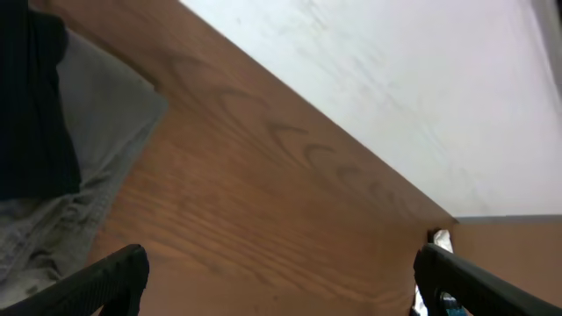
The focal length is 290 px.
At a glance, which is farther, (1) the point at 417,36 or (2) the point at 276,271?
(2) the point at 276,271

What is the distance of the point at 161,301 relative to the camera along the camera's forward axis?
1.090ft

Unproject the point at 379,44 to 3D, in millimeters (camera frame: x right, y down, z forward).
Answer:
(146, -173, 428)

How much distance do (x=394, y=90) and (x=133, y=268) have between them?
520 mm

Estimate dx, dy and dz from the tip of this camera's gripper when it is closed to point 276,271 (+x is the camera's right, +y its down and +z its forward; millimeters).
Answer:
(-10, 147, 359)

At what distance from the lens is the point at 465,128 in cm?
57.6

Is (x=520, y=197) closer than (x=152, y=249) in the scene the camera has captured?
No

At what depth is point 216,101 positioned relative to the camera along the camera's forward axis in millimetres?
436

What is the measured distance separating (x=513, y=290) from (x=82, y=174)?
306 mm

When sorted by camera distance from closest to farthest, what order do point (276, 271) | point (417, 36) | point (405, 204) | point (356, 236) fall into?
1. point (417, 36)
2. point (276, 271)
3. point (356, 236)
4. point (405, 204)

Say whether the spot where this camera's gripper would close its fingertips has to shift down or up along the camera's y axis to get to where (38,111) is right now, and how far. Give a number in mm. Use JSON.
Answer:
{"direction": "up", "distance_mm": 73}

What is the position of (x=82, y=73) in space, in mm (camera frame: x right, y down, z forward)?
(-194, -83, 272)

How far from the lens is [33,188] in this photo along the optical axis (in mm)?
231

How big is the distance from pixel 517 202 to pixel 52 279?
1.089 meters

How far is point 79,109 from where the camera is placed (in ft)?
0.867

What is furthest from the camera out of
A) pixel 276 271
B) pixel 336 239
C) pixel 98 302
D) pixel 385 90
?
pixel 336 239

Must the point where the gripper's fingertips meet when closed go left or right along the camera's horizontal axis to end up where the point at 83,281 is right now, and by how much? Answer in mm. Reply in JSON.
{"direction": "left", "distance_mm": 45}

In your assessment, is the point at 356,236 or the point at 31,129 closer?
the point at 31,129

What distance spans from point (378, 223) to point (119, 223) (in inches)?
22.13

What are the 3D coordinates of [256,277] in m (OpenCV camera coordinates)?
(-0.040, 0.179, 0.428)

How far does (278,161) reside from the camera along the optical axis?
0.502m

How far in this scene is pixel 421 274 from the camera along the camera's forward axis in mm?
93

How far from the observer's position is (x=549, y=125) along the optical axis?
0.523 meters

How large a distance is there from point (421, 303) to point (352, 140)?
1.578 ft

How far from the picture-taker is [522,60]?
408 millimetres

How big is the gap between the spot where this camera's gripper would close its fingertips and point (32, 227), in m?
0.252

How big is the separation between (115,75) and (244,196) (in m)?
0.236
